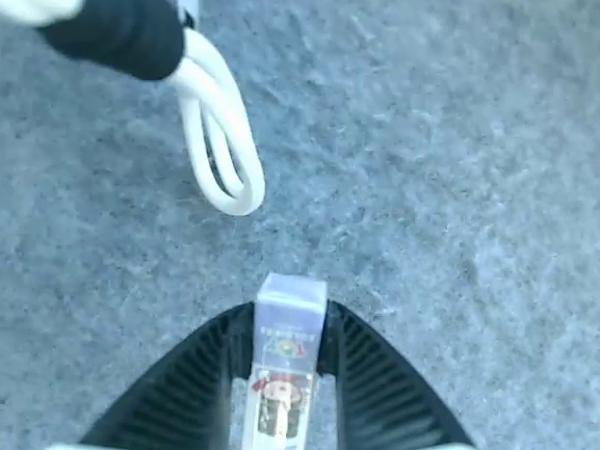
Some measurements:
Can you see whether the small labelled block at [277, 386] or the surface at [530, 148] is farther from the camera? The surface at [530, 148]
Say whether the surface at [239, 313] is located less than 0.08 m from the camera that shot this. No
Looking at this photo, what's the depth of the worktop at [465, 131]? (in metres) 0.184 m
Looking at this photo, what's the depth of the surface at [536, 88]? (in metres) 0.184 m
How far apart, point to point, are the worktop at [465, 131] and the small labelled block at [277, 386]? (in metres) 0.123 m
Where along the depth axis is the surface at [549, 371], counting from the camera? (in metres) 0.186 m
